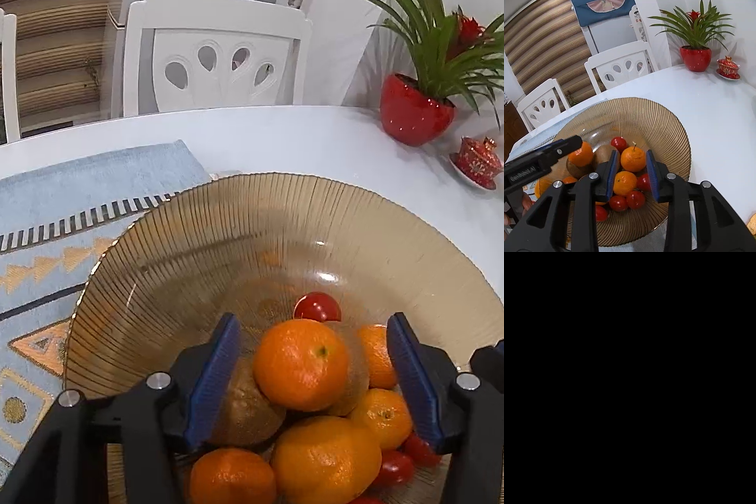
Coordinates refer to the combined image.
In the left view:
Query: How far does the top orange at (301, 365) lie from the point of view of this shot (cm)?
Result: 12.4 cm.
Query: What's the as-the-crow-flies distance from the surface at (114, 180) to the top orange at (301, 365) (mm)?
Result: 267 mm.
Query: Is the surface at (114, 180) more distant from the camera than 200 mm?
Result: Yes.
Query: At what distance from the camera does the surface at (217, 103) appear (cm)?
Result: 54.1 cm.
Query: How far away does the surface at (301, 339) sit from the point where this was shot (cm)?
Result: 13.0 cm.
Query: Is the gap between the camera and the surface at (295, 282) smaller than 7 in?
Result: No.
